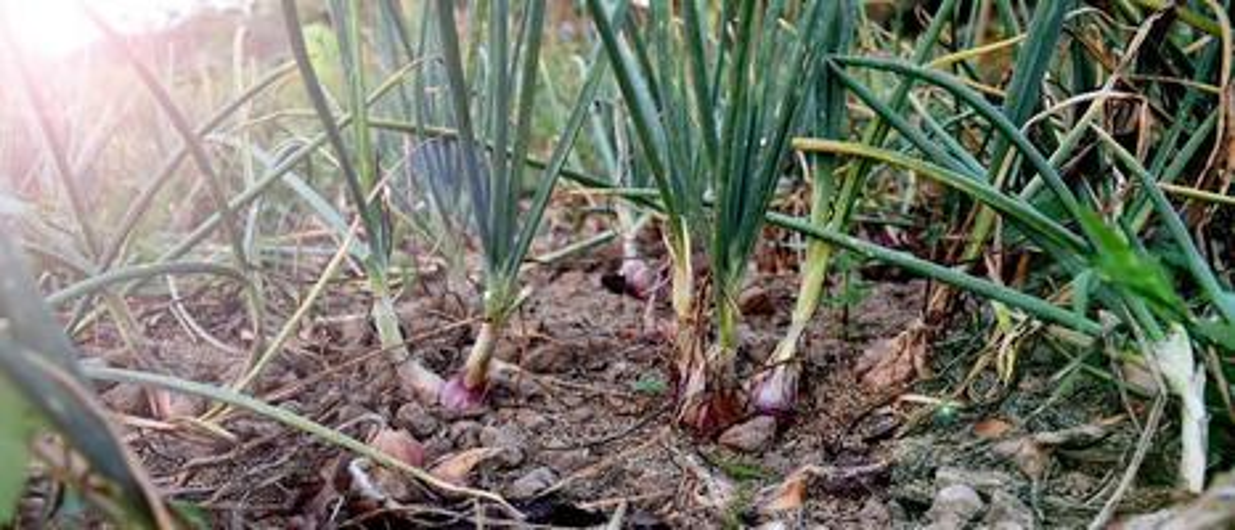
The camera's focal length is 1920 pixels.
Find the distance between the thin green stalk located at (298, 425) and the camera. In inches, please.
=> 31.6 inches
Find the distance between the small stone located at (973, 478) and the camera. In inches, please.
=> 34.7 inches
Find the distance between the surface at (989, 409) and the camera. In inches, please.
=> 37.4 inches
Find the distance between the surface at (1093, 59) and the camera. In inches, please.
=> 43.5 inches
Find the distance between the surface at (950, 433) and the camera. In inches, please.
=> 36.8 inches
